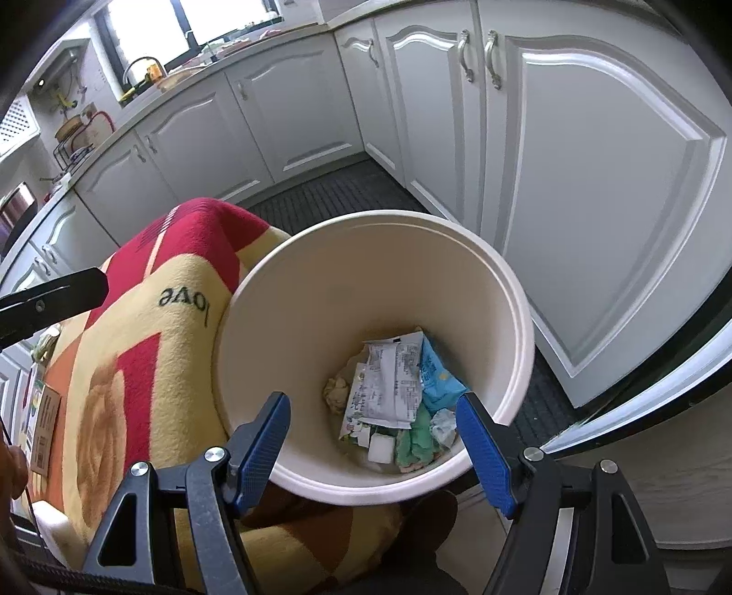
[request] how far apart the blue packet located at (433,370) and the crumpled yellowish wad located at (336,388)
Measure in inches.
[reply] 6 in.
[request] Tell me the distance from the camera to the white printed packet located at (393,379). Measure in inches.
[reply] 14 in.
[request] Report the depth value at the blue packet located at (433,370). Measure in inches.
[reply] 14 in.
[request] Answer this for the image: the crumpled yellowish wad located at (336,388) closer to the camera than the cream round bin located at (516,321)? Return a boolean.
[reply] False
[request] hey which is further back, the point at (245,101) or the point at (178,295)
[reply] The point at (245,101).
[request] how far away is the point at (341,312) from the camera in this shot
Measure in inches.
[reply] 15 in.
